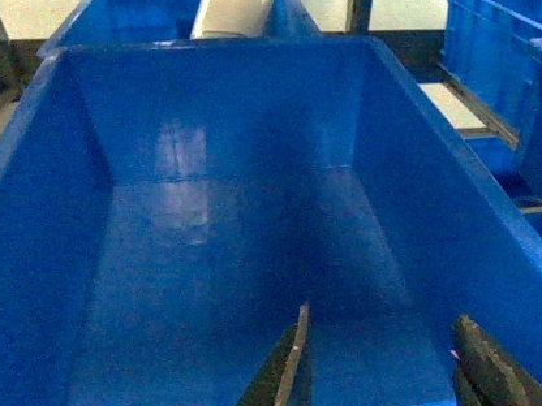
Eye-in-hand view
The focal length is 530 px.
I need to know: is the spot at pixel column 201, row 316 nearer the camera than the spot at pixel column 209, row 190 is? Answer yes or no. yes
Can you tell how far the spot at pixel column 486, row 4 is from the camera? roughly 0.840m
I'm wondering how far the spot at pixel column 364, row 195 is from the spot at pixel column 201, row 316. roughly 0.253m
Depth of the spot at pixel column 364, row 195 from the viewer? roughly 0.631m
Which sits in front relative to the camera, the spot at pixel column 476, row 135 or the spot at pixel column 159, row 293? the spot at pixel column 159, row 293
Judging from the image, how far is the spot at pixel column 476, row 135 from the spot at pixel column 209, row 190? roughly 0.494m
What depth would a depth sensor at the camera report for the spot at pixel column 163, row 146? roughly 0.644m
